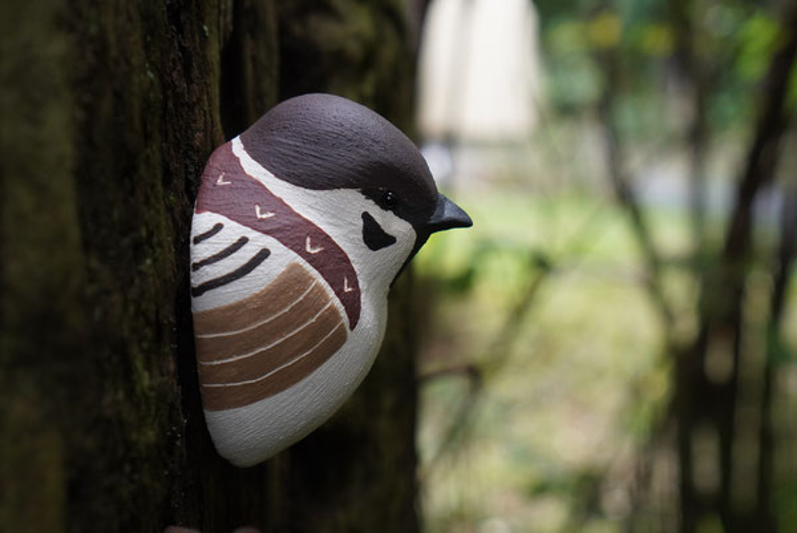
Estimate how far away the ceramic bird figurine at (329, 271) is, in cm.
39.1
